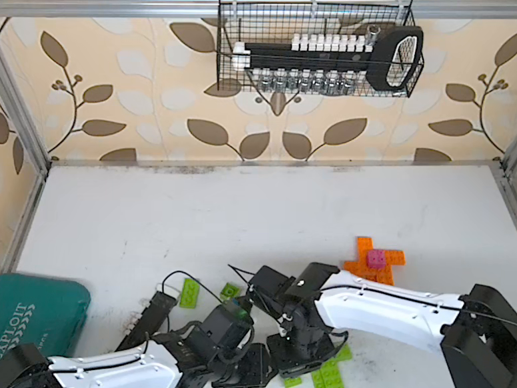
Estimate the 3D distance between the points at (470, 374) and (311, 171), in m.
0.783
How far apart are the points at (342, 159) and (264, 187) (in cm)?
21.2
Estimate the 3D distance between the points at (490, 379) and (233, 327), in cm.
33.4
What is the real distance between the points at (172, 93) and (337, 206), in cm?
45.7
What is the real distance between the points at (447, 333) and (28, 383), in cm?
42.8
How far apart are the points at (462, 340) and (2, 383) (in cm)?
44.7
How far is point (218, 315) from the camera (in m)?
0.692
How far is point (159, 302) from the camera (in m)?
0.973
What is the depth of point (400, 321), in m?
0.548
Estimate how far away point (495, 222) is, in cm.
112.0
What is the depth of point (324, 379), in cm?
87.3
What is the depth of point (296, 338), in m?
0.737
